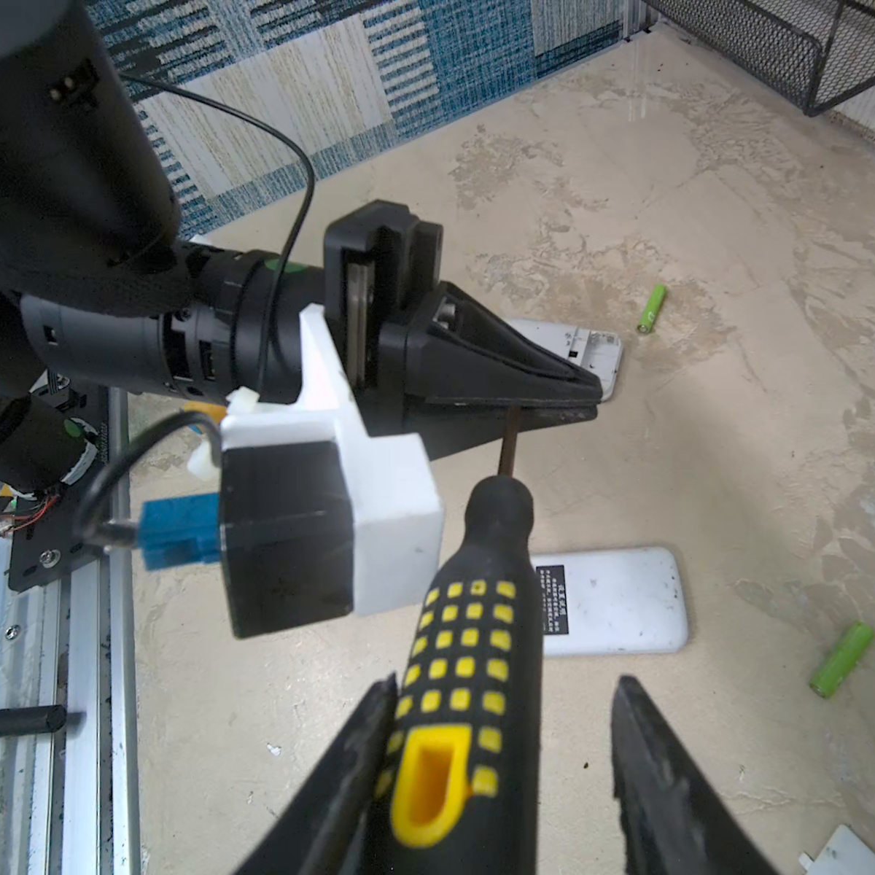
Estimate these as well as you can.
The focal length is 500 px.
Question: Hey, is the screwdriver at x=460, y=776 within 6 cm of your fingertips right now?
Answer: Yes

